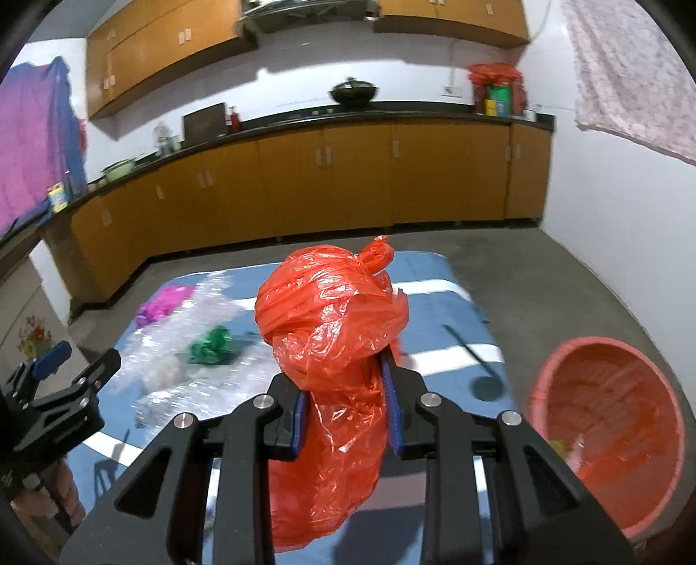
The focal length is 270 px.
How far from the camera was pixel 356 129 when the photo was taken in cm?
130.4

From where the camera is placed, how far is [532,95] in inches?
49.14

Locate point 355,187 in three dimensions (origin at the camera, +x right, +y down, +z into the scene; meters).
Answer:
(0.043, -0.552, 1.492)

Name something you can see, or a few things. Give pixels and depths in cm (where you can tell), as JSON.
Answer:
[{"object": "red bucket", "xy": [610, 434]}, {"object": "green wad", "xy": [211, 346], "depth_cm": 27.2}, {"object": "knotted orange bag", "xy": [330, 331], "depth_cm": 9.5}]

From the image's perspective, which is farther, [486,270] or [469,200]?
[469,200]

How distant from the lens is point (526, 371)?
2.424ft

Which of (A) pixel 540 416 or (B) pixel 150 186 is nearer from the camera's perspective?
(A) pixel 540 416

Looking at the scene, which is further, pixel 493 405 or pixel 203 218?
pixel 203 218

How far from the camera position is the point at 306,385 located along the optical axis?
8.6 centimetres

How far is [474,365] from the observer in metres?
0.249

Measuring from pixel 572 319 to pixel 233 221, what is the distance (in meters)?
1.955

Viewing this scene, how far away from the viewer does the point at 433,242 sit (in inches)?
61.06

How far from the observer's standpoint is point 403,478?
168mm

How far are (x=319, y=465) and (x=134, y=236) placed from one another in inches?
85.37

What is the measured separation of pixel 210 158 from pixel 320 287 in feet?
5.460

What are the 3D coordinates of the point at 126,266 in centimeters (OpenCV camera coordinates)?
(-159.7, -11.9, 144.9)

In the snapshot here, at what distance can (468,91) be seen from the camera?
5.035 ft

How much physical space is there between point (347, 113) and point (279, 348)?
60.19 inches
